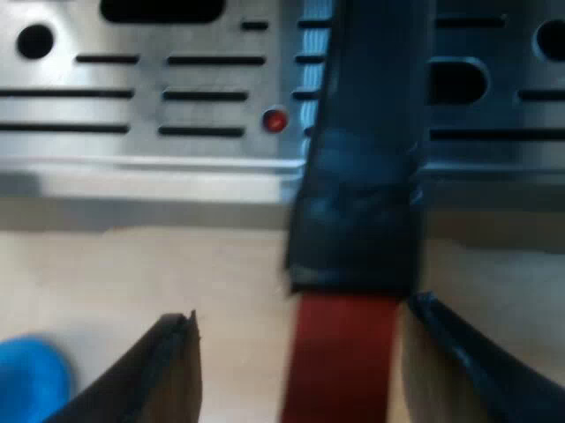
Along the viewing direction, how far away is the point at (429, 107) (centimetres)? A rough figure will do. 21 centimetres
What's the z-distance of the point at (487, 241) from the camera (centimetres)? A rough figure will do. 26 centimetres
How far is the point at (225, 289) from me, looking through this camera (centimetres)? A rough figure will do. 27 centimetres
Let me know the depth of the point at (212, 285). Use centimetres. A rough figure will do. 27 centimetres
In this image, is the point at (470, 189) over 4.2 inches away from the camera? yes
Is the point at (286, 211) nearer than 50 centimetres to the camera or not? yes
